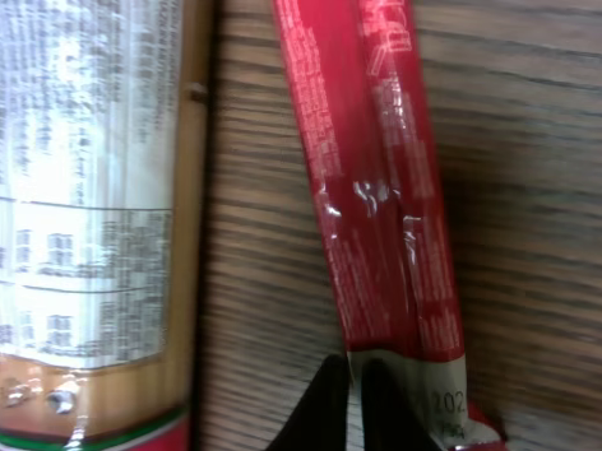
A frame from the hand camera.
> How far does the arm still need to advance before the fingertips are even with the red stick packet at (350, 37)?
25 mm
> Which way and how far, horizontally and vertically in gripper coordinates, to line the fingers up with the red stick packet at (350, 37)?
left: 2 mm and up: 71 mm
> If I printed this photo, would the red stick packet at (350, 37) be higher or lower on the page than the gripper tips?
higher
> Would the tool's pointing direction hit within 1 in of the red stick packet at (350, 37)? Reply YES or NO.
NO
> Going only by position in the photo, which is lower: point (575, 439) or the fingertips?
point (575, 439)
